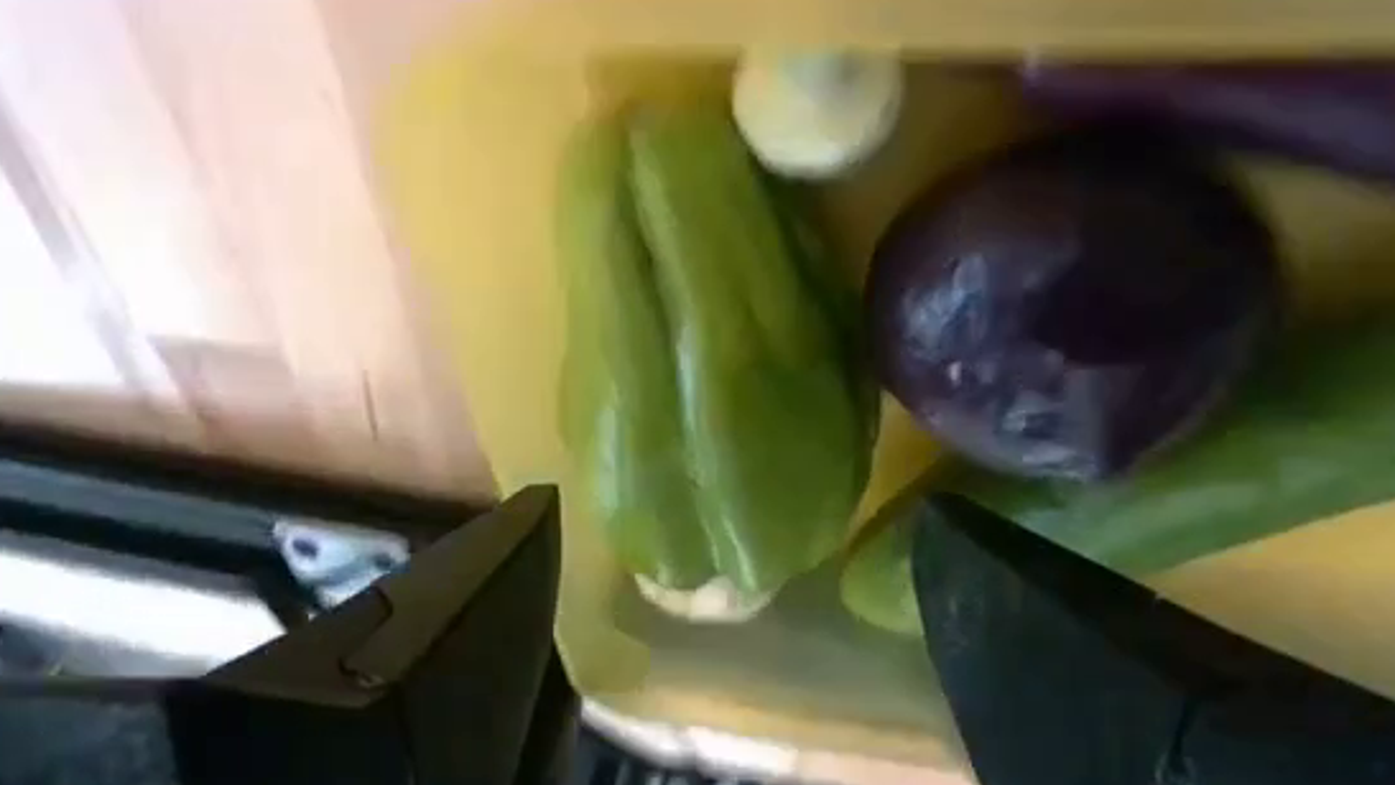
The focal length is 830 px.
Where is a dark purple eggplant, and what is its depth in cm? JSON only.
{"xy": [1077, 304], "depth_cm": 12.8}
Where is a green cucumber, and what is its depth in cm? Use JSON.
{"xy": [1294, 434], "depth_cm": 14.6}
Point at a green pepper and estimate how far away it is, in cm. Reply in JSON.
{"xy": [707, 355], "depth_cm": 15.0}
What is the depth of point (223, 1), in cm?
17.3
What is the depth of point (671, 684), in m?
0.27
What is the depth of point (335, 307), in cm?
23.3
